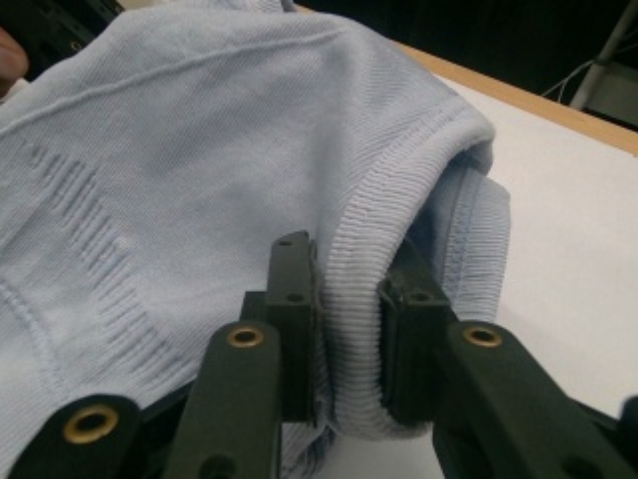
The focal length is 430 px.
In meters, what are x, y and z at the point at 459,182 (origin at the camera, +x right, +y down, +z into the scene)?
(0.037, -0.015, 0.115)

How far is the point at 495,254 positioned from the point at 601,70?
159.9 centimetres

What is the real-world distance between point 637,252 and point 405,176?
221 mm

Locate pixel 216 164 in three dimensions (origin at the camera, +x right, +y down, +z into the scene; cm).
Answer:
(-3.2, -2.3, 13.3)

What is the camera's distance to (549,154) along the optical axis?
31.6 cm

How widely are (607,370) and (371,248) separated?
15.7 cm

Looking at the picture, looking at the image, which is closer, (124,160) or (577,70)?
(124,160)

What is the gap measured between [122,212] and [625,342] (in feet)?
0.707

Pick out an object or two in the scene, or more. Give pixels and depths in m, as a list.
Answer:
- garment [178, 130]: 0.131 m

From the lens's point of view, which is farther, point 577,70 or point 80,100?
point 577,70

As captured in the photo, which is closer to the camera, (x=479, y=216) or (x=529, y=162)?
(x=479, y=216)

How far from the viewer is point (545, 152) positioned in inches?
12.48

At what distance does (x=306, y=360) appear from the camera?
7.3 cm

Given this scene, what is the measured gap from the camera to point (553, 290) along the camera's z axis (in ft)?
0.711

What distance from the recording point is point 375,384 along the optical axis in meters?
0.083

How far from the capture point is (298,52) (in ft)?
0.408

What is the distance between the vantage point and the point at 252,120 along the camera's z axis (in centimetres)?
13.0

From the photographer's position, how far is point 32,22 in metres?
0.208
